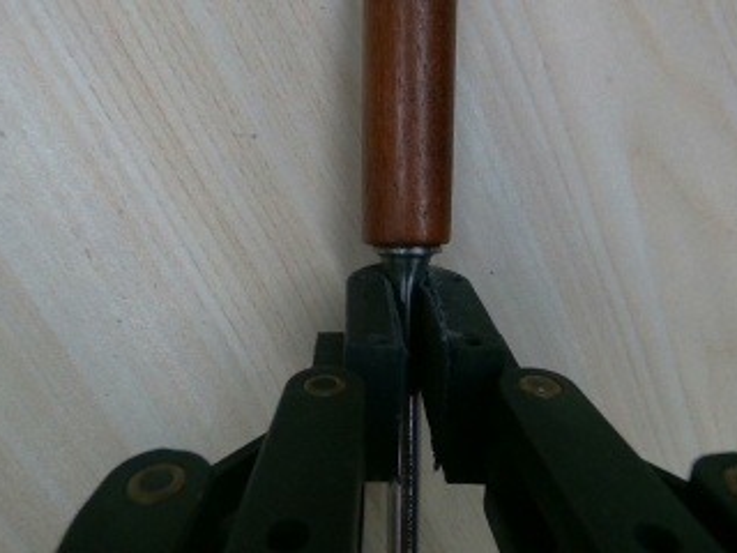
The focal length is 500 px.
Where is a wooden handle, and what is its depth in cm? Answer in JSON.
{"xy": [411, 26], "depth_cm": 7.6}
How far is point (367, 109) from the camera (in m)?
0.081
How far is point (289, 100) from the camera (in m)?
0.104
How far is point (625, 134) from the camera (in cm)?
11.7
